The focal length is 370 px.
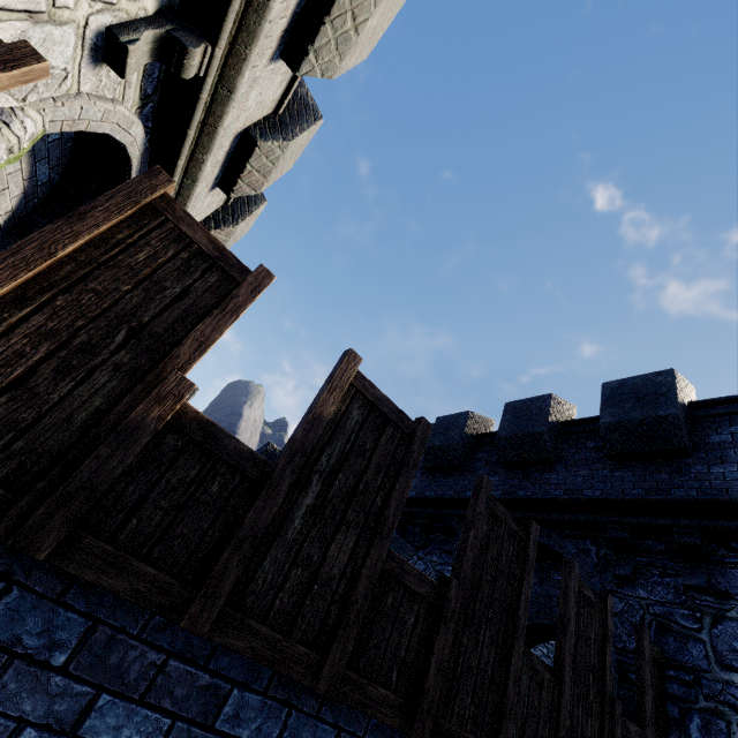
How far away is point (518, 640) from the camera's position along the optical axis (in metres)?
3.63

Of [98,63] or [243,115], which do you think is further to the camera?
[243,115]

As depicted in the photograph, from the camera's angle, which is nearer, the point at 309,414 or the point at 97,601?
the point at 97,601

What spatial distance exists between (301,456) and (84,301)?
65.5 inches

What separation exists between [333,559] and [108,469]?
1.61m

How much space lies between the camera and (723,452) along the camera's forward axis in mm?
6328

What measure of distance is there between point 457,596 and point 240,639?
1.91 m

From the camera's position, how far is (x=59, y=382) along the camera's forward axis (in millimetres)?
2008

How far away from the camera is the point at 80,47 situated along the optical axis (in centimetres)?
290

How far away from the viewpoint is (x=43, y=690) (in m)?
1.85

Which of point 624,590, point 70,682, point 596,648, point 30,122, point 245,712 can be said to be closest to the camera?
point 70,682

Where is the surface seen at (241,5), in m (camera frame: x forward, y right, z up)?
(3.41, -1.18, 3.36)

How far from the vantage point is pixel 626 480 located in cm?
715

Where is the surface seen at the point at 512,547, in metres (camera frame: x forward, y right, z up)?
(4.02, 1.56, -1.94)

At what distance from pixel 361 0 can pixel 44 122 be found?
11.5 ft

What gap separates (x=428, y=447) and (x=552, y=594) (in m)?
4.73

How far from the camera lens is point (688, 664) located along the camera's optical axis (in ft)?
17.4

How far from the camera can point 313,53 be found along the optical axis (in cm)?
446

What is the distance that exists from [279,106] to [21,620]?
6.72 meters

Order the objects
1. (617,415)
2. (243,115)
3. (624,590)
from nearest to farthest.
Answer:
(243,115) → (624,590) → (617,415)

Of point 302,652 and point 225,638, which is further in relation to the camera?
point 302,652

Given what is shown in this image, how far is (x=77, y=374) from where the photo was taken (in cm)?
207

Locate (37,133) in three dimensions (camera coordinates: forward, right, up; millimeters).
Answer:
(3045, -2736, 1946)
